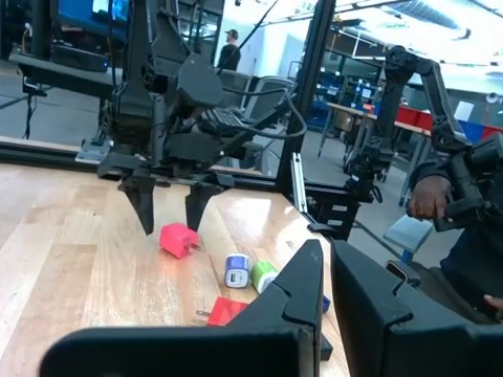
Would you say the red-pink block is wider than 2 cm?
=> yes
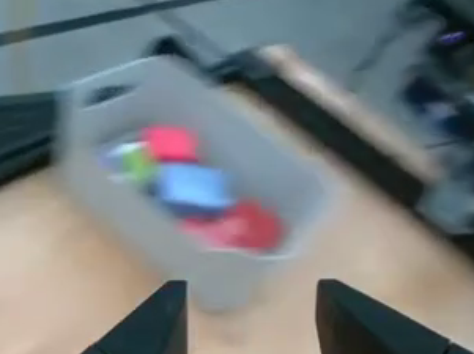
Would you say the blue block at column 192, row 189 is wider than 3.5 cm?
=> yes
